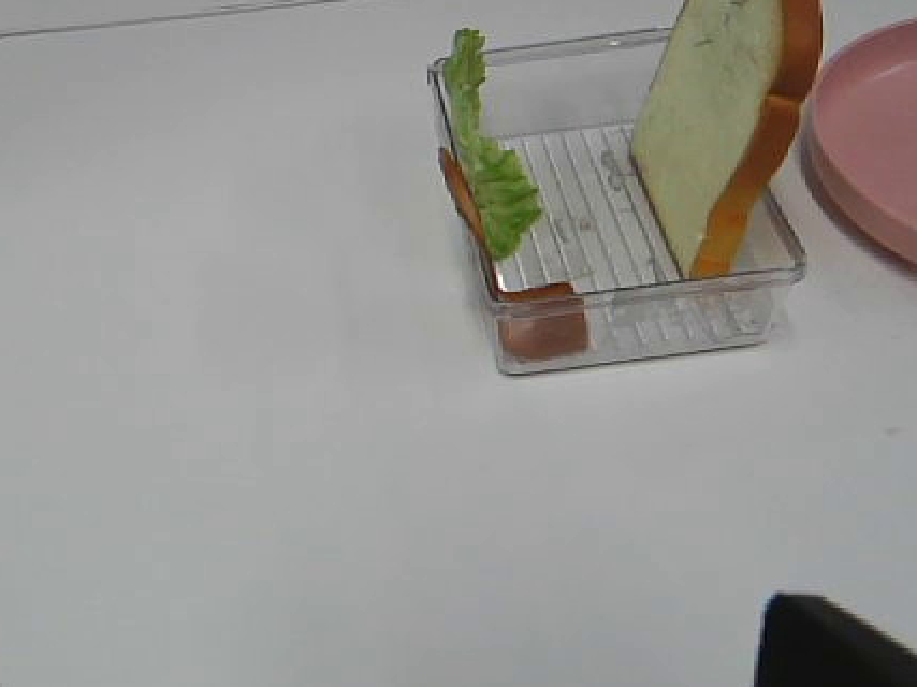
A cursor meant for the orange crust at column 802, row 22 was placed on the lettuce by mistake. Which direction, as seen in this photo, corrects it: left or right?
Answer:
right
Which side of the gripper, from the camera's view, would an incorrect description put the orange crust on, left or right?
Answer:
left
In a top-to-bottom list of what's in the photo, would the orange crust be placed after the lettuce?
Answer:
no
